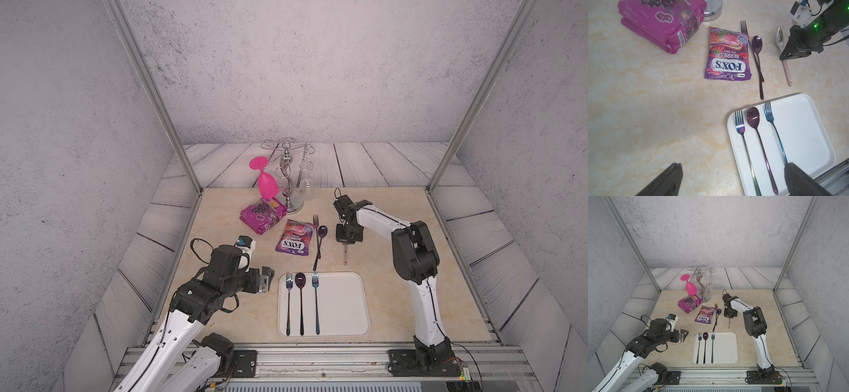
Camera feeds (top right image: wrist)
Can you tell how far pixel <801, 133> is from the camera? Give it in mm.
307 mm

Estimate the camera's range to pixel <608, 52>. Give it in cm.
28.0 cm

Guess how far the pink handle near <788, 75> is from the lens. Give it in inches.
14.0 in

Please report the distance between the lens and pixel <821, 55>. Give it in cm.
42.7 cm

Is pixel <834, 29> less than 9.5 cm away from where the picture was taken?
no

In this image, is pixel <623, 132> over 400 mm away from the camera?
no

